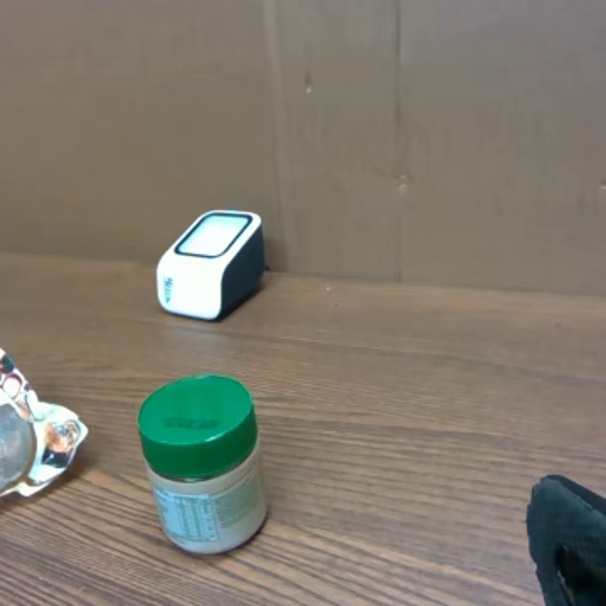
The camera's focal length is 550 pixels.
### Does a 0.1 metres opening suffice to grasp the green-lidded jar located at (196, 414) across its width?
Yep

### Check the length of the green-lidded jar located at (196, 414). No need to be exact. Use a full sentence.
Taking its longest dimension, the green-lidded jar located at (196, 414) measures about 0.10 metres.

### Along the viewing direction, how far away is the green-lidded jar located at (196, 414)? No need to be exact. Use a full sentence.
Relative to the camera, the green-lidded jar located at (196, 414) sits at a depth of 0.30 metres.

